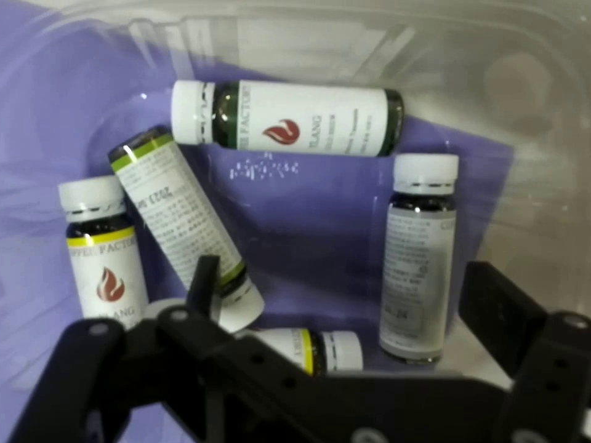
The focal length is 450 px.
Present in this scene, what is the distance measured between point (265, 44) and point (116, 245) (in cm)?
9.3

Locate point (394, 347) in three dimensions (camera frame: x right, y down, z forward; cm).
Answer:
(3.8, 4.8, 17.7)

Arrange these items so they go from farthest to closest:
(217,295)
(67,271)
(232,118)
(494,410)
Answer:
(67,271) → (232,118) → (217,295) → (494,410)

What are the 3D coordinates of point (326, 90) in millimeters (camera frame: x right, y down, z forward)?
(11, -46, 159)

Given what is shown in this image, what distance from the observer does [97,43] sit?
165 millimetres

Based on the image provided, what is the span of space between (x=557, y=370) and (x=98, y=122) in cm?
16.4

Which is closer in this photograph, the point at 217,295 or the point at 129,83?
the point at 217,295

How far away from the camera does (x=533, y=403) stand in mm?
81

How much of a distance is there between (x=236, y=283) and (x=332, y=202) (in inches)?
1.99

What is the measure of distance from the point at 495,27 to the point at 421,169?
65mm

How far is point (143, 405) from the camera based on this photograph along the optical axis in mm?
113

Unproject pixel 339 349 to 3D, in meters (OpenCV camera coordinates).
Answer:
(0.017, 0.051, 0.183)

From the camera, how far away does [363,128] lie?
160mm

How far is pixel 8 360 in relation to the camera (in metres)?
0.184

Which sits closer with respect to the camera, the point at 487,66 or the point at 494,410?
the point at 494,410

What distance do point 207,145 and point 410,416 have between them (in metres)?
0.123

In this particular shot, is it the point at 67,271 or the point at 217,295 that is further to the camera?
the point at 67,271

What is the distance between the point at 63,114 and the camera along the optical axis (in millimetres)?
168

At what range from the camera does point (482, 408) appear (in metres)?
0.090

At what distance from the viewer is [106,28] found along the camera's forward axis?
16.4 cm

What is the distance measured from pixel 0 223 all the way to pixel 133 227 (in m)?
0.059

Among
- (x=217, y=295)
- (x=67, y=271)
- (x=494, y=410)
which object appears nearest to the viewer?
(x=494, y=410)

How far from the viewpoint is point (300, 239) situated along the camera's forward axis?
0.186 metres
